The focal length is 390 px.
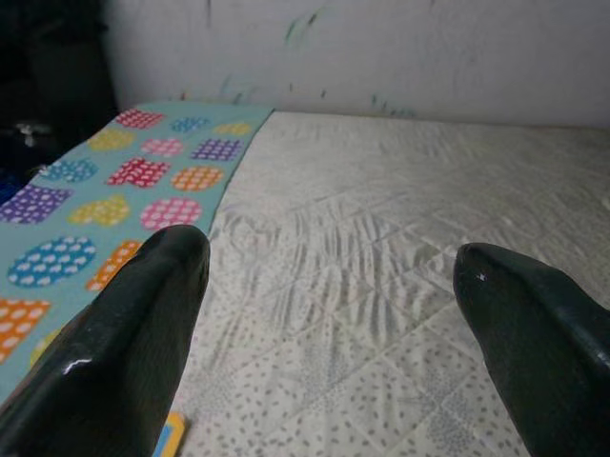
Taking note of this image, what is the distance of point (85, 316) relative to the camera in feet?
0.207

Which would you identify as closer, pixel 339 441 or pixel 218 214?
pixel 339 441

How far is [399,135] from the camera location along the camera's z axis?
121.2 cm

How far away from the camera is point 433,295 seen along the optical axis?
628mm

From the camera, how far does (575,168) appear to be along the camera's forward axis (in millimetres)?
1058

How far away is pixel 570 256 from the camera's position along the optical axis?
732 mm

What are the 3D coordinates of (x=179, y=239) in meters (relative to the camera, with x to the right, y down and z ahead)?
(-0.030, 0.002, 0.090)

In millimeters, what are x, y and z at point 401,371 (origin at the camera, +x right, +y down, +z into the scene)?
(124, 187, 509)

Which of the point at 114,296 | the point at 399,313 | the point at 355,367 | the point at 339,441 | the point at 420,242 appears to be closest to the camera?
the point at 114,296

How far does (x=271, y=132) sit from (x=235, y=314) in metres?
0.734

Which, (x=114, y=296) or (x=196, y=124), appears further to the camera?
(x=196, y=124)

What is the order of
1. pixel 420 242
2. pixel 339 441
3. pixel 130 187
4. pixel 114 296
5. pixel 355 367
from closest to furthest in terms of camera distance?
1. pixel 114 296
2. pixel 339 441
3. pixel 355 367
4. pixel 420 242
5. pixel 130 187

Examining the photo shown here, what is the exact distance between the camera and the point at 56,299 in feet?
1.984

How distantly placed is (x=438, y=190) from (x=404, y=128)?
42.8 centimetres

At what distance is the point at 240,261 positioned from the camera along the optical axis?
0.689 meters

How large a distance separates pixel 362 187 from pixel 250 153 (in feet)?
1.096

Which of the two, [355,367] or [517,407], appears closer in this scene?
[517,407]

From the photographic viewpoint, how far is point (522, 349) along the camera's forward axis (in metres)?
0.074

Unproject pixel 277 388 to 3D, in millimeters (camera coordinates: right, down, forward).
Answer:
(-37, 199, 486)

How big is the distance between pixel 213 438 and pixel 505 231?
0.665 meters

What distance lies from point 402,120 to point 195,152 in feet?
2.345

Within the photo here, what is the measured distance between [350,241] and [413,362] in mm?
278

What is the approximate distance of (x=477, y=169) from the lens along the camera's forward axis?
1.029 m
